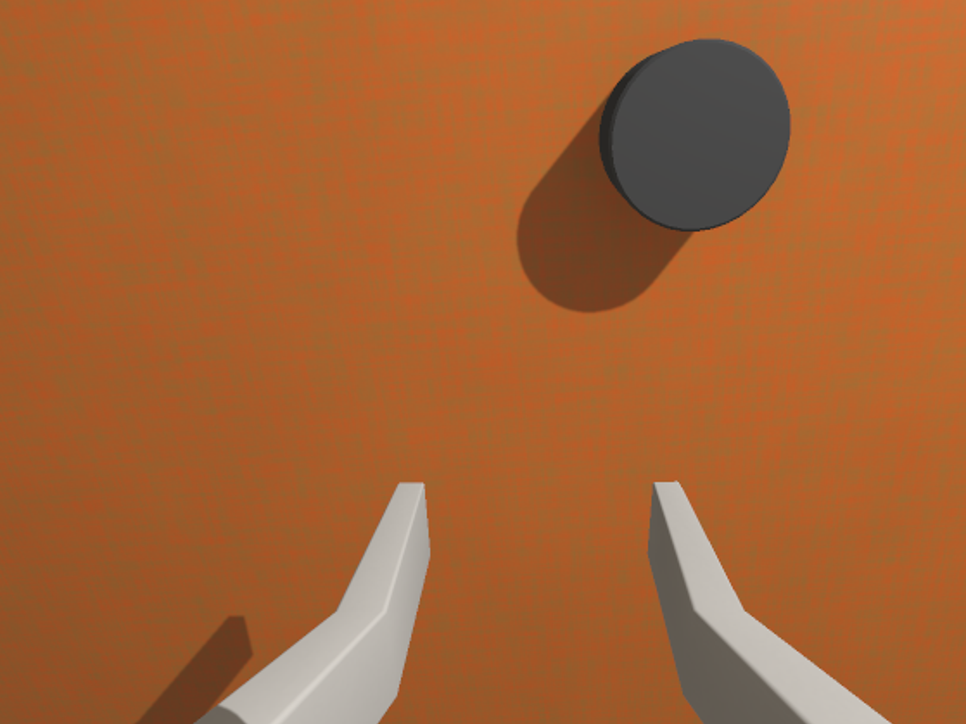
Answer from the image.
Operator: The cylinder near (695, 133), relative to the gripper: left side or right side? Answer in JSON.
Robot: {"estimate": "right"}
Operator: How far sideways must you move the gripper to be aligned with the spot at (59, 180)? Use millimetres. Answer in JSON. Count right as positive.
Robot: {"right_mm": -115}
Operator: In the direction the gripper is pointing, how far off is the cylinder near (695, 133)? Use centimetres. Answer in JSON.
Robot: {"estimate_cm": 4.8}
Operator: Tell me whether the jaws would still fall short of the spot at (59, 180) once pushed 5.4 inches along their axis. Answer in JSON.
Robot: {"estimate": false}
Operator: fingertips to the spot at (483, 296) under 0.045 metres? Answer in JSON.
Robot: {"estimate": false}
